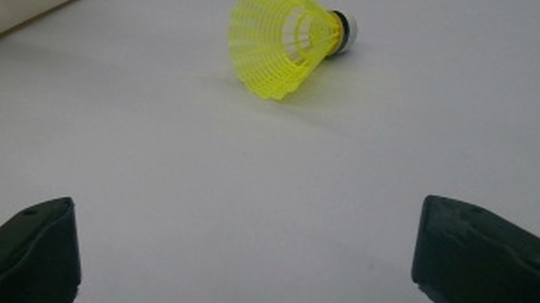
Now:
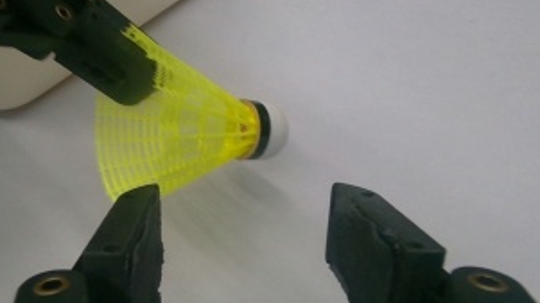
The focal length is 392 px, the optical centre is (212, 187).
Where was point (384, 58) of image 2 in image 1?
[204, 17]
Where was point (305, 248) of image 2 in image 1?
[137, 111]
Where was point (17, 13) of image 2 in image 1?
moved
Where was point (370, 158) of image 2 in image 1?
[188, 63]
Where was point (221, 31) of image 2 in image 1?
[86, 19]
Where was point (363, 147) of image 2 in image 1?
[184, 59]
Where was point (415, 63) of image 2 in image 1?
[224, 17]
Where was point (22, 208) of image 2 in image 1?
out of view
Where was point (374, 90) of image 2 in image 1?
[194, 32]
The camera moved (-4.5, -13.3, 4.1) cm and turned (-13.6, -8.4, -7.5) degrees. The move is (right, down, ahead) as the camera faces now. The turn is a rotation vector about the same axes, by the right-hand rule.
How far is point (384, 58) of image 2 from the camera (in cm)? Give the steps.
In image 1: (204, 17)
Lens distortion: small
Without the rotation = (204, 17) rotated by (13.6, 8.4, 7.5) degrees = (298, -107)
Shift in y = -107 − 58 = -165 px
Pixels from centre = -107 − 187 = -294 px
Depth = (focal length × move down − pixels from centre × move ahead) ÷ shift = (392 × (-13.3) − (-294) × 4.1) ÷ (-165) = (-5213.6 − (-1205.4)) ÷ (-165) = -4008.2 ÷ (-165) = 24.3 cm
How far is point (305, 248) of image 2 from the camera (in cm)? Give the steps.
In image 1: (137, 111)
Lens distortion: small
Without the rotation = (137, 111) rotated by (13.6, 8.4, 7.5) degrees = (209, 4)
Shift in y = 4 − 248 = -244 px
Pixels from centre = 4 − 187 = -183 px
Depth = (focal length × move down − pixels from centre × move ahead) ÷ shift = (392 × (-13.3) − (-183) × 4.1) ÷ (-244) = (-5213.6 − (-750.3)) ÷ (-244) = -4463.3 ÷ (-244) = 18.3 cm
